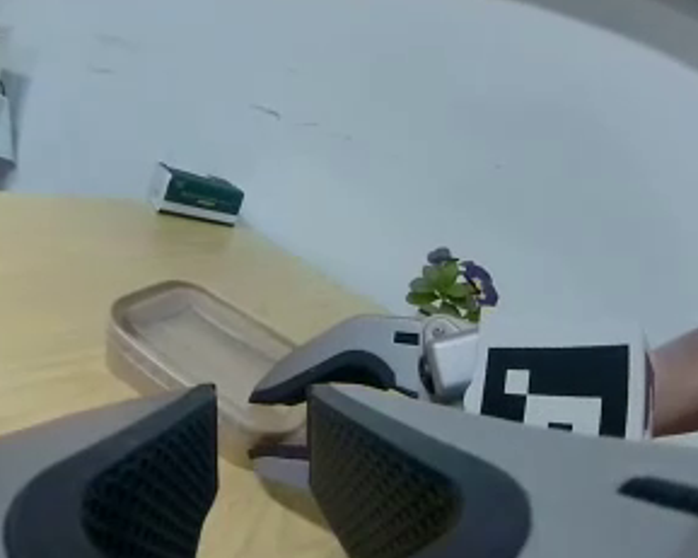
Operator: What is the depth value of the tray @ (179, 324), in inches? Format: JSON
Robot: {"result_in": 11}
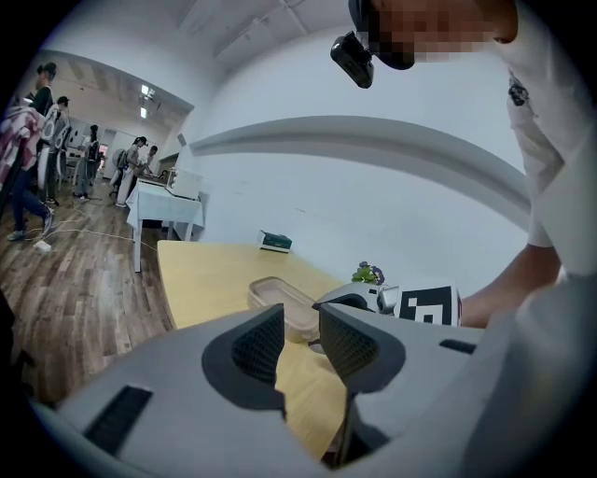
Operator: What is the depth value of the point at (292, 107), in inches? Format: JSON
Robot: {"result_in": 27}
